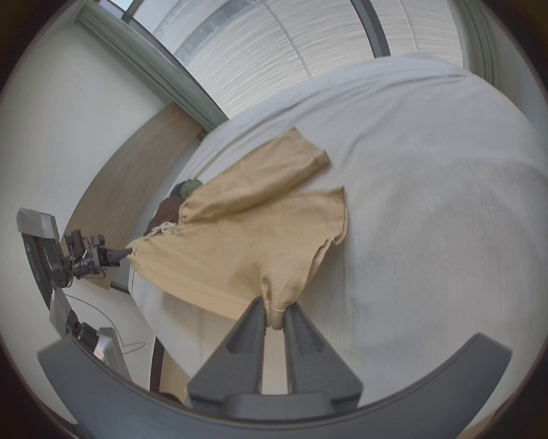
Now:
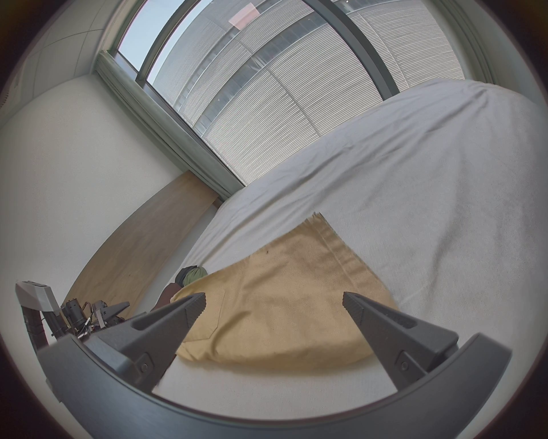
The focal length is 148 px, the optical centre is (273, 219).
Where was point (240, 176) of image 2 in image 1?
[225, 109]
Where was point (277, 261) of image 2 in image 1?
[263, 154]
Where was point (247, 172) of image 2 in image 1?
[232, 106]
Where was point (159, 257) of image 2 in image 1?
[149, 184]
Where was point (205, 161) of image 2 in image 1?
[191, 92]
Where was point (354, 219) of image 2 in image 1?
[316, 129]
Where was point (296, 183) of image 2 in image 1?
[279, 112]
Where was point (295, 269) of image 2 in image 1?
[275, 155]
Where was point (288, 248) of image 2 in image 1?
[271, 147]
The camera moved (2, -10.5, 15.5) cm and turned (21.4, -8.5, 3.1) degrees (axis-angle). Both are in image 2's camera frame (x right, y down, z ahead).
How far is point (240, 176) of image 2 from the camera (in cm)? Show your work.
In image 1: (225, 109)
Lens distortion: too large to triangulate
Depth by eye ≈ 131.7 cm
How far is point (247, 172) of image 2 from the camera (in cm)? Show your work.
In image 1: (232, 106)
Lens distortion: too large to triangulate
Depth by eye ≈ 128.3 cm
